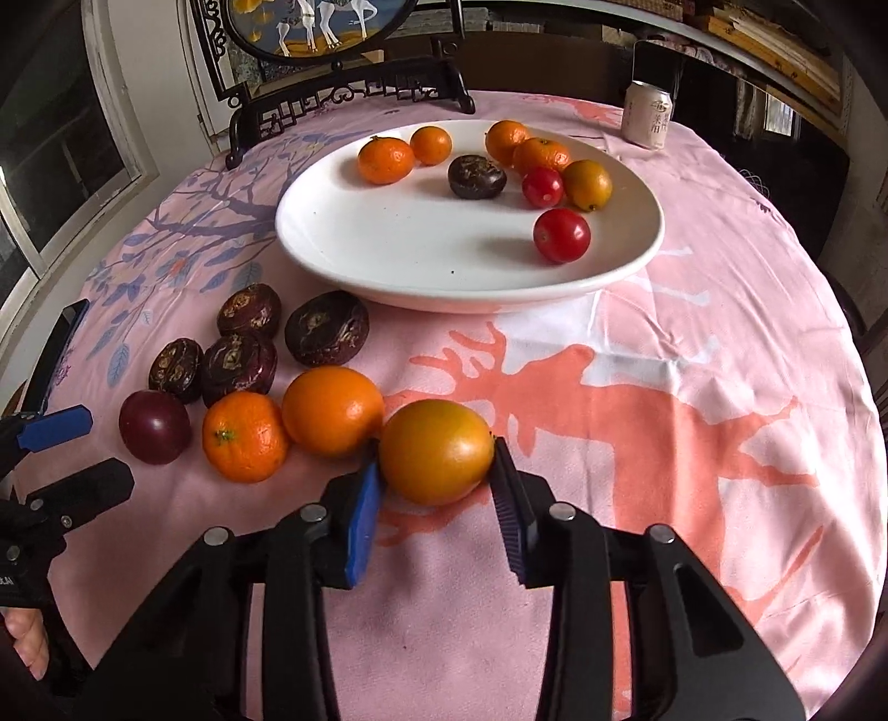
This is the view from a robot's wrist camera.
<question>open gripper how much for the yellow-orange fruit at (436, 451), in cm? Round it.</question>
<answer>Around 4 cm.</answer>
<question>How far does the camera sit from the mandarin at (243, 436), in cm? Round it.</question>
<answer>Around 11 cm.</answer>
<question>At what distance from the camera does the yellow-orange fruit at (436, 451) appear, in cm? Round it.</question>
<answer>Around 10 cm.</answer>
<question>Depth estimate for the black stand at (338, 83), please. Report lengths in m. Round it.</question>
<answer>Around 0.38 m.</answer>
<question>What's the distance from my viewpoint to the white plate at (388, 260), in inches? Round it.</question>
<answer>Around 7 in.</answer>
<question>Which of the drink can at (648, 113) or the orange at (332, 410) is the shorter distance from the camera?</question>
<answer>The orange.</answer>
